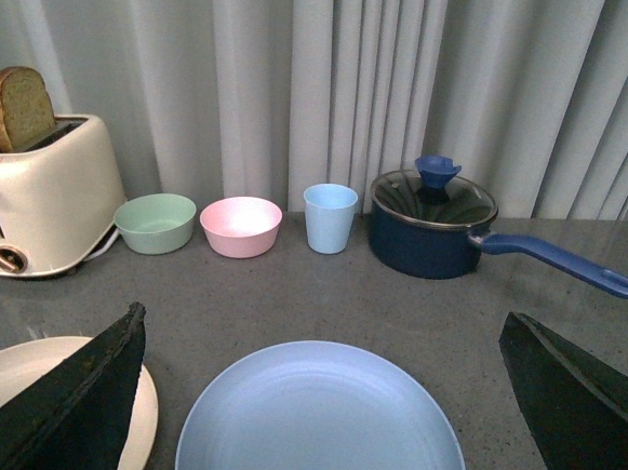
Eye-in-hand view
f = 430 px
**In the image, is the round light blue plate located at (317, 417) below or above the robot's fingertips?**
below

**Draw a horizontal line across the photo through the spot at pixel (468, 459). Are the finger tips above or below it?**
above

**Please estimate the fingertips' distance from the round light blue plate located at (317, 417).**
approximately 31.8 centimetres

